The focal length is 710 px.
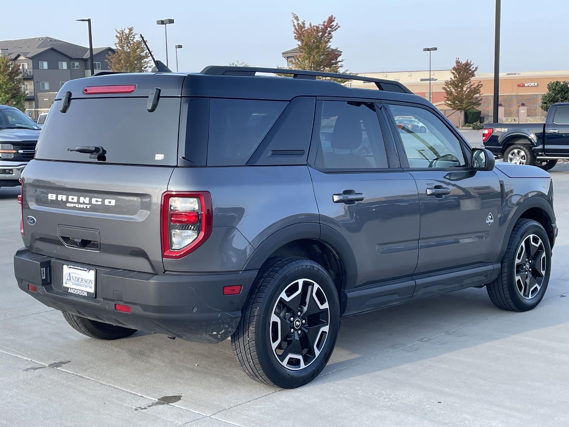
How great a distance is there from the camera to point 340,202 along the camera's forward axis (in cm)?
465

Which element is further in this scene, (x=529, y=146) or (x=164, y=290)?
(x=529, y=146)

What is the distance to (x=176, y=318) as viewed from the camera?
157 inches

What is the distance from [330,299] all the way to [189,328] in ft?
3.31

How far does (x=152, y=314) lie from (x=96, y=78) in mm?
1612

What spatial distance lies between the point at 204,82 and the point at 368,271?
1725 millimetres

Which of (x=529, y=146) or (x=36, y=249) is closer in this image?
(x=36, y=249)

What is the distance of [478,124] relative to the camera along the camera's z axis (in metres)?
56.2

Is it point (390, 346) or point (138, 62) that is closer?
point (390, 346)

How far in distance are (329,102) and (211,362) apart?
77.2 inches

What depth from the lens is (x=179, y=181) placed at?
3.93m

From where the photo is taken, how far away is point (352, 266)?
15.6 ft

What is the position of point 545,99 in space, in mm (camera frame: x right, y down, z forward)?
(13047, -5676, 35562)

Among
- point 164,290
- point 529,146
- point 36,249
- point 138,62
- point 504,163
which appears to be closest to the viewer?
point 164,290

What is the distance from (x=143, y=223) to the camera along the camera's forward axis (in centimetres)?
401

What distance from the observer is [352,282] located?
4.82 meters

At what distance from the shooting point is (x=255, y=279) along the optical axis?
425cm

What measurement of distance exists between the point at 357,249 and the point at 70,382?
204 cm

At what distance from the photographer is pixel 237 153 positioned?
4211 mm

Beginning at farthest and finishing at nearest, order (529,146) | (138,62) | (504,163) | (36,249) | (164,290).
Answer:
(138,62) → (529,146) → (504,163) → (36,249) → (164,290)

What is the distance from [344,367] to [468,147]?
2.22m

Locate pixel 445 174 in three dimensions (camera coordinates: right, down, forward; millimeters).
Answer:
(1247, -302, 5516)

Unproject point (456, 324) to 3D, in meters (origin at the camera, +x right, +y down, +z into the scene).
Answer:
(1.42, 0.92, 5.87)
